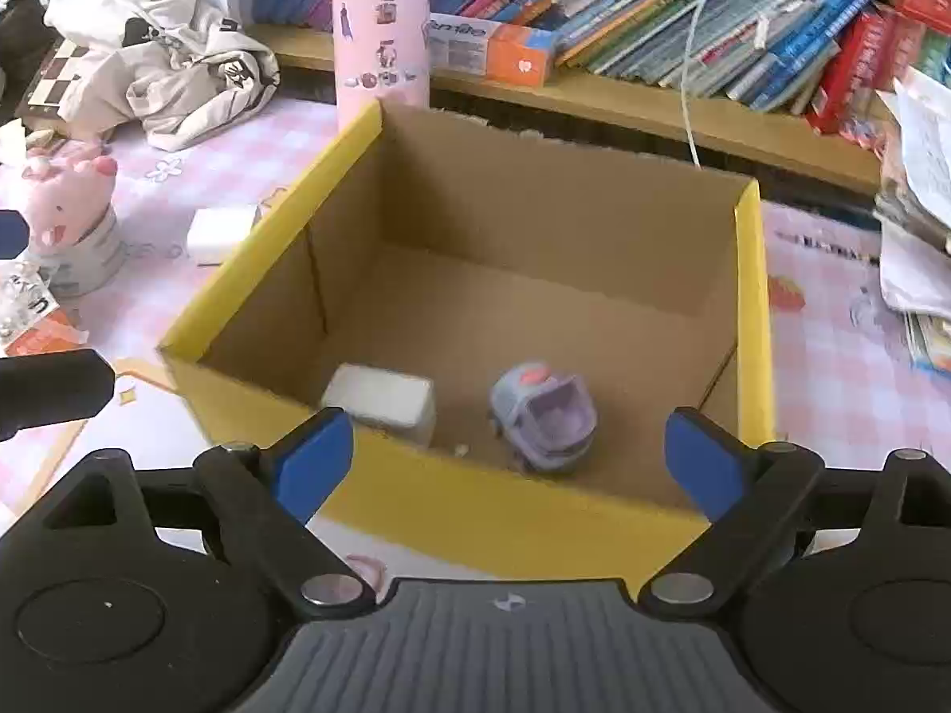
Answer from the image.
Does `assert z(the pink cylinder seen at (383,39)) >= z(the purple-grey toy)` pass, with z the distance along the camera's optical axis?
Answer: yes
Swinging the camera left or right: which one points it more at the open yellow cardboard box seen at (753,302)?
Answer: right
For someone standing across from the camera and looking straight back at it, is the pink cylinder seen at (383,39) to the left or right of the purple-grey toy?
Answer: right
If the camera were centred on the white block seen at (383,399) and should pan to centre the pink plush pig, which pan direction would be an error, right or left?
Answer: right
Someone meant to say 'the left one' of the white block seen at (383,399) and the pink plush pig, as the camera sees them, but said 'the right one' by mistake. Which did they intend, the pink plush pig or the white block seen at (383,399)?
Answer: the pink plush pig
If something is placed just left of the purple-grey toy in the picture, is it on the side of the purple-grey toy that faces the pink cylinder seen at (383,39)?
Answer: yes
